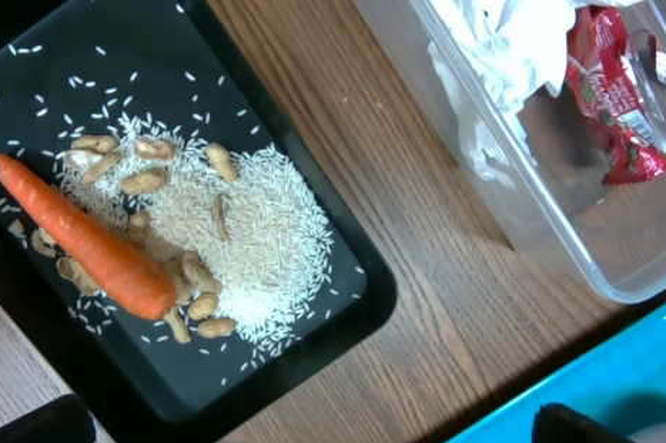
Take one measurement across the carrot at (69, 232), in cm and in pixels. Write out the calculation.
True span ~ 12.3 cm
Edge pixels: (0, 180), (169, 307)
Span in the image = sqrt((169 - 0)**2 + (307 - 180)**2) = 211 px
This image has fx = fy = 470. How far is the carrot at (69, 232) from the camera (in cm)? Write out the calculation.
Distance = focal length * true span / span in the image = 470 * 12.3 / 211 = 27.4 cm
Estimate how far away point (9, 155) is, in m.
0.278
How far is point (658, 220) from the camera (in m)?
0.300
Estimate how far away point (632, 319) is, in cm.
32.4
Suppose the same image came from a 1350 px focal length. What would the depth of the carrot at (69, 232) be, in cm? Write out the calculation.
Distance = focal length * true span / span in the image = 1350 * 12.3 / 211 = 78.7 cm
